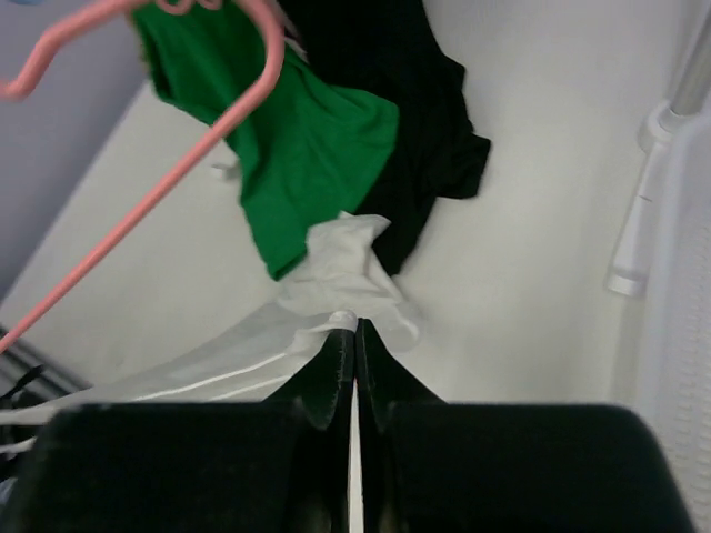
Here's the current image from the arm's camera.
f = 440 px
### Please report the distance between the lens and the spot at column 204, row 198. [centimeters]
61.2 cm

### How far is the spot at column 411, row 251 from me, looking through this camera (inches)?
18.4 in

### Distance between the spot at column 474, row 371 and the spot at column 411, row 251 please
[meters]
0.139 m

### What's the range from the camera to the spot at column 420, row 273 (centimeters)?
46.9 cm

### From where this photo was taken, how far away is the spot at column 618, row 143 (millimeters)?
454 mm

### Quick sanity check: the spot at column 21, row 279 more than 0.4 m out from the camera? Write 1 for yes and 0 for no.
1

